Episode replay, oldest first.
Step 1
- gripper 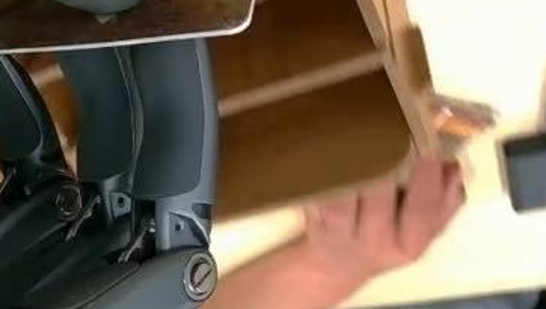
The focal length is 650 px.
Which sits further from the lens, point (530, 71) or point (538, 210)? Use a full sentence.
From the camera's viewpoint, the farther of point (538, 210) and point (530, 71) is point (538, 210).
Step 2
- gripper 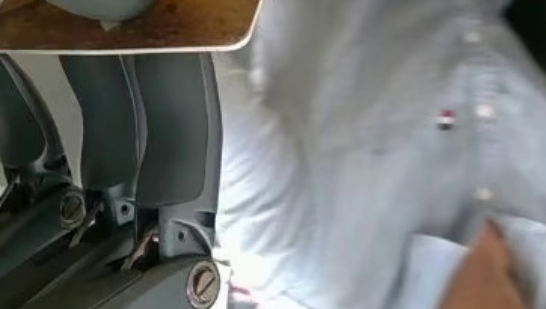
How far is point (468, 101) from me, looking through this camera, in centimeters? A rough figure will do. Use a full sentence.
The image puts point (468, 101) at a depth of 60 centimetres.
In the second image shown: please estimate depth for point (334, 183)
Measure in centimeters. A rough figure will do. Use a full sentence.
Point (334, 183) is at a depth of 54 centimetres.
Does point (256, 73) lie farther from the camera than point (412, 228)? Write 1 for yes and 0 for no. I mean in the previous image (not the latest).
0
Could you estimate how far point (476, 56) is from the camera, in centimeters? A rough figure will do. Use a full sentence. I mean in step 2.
Relative to the camera, point (476, 56) sits at a depth of 62 centimetres.
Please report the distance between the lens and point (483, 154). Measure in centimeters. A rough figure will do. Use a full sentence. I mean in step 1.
Point (483, 154) has a depth from the camera of 42 centimetres.
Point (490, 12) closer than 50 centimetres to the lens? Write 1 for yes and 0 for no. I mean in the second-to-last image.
1
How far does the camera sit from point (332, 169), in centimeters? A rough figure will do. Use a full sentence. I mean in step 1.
The camera depth at point (332, 169) is 19 centimetres.
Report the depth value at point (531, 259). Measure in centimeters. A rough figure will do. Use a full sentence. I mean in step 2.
Point (531, 259) appears at a camera distance of 59 centimetres.
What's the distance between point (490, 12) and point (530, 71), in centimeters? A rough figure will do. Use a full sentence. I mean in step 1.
A straight line from point (490, 12) to point (530, 71) would be 5 centimetres long.
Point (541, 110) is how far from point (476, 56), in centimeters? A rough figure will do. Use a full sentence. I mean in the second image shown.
Measured in 3D, the distance from point (476, 56) to point (541, 110) is 8 centimetres.
